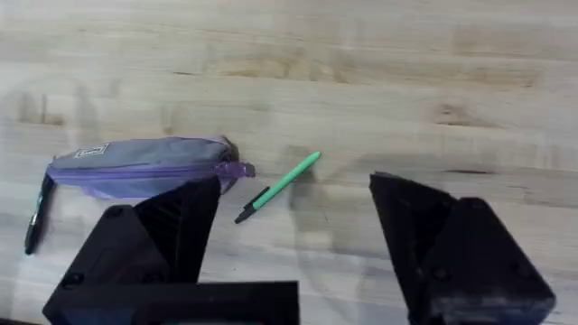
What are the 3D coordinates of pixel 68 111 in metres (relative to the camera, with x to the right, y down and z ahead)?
(-0.334, -0.069, 0.490)

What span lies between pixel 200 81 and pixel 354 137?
229mm

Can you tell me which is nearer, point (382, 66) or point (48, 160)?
point (382, 66)

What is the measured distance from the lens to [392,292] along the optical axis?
41.7 centimetres

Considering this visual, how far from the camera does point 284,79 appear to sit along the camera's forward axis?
1.483 ft

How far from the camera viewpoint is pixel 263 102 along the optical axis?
1.489ft

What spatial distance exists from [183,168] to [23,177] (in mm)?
310

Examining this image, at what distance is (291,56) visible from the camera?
0.453 metres

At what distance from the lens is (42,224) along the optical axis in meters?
0.482

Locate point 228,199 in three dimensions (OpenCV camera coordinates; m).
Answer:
(-0.089, 0.056, 0.451)

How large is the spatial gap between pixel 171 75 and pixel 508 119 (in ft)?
1.486

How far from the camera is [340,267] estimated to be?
42.7cm

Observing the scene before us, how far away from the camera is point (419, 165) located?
16.64 inches

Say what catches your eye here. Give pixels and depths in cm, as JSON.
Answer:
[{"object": "bag", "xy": [144, 167], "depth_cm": 36.2}, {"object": "green pen", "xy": [277, 188], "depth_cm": 43.6}]

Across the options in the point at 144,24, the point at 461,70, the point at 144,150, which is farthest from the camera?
the point at 144,24

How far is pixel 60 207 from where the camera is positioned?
1.579 feet

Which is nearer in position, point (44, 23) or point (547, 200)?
point (547, 200)

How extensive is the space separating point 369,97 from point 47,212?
490 millimetres
